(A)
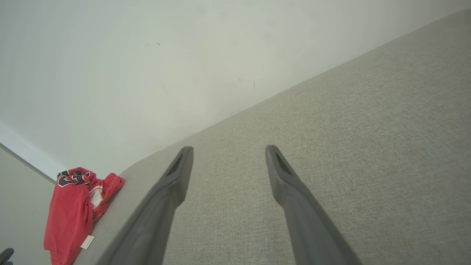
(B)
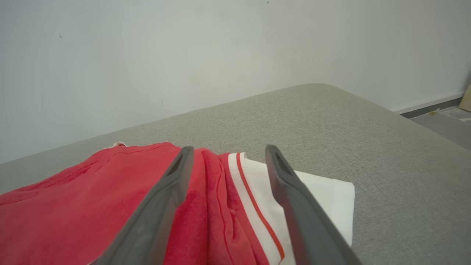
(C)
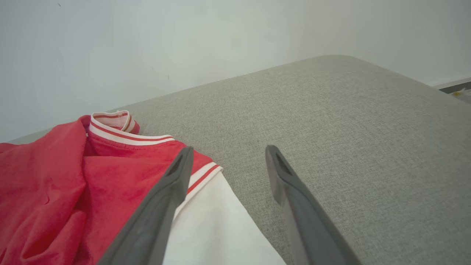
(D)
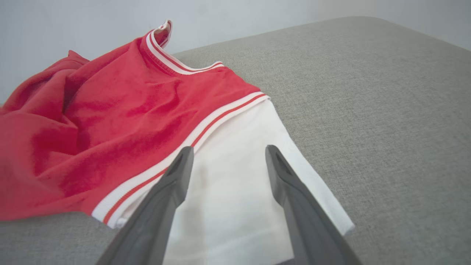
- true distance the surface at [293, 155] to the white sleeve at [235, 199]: 5.1 centimeters
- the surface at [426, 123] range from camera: 13.2 centimeters
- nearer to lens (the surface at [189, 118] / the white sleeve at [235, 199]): the white sleeve at [235, 199]
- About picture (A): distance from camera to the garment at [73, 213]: 40.0 centimeters
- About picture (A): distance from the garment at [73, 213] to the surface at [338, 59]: 77.4 centimeters
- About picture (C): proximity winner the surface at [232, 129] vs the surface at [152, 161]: the surface at [152, 161]
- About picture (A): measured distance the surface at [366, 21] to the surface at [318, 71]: 15.3 centimeters
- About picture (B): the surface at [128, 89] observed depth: 55.6 centimeters
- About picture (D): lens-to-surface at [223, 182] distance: 12.5 centimeters
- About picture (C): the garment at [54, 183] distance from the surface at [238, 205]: 18.3 centimeters
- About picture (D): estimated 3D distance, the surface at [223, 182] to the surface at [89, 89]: 19.4 centimeters
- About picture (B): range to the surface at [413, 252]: 13.2 centimeters
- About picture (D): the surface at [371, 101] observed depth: 15.4 centimeters
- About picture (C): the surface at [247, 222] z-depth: 14.2 centimeters
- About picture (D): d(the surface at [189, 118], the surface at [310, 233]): 13.0 centimeters
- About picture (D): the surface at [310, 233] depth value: 6.3 centimeters
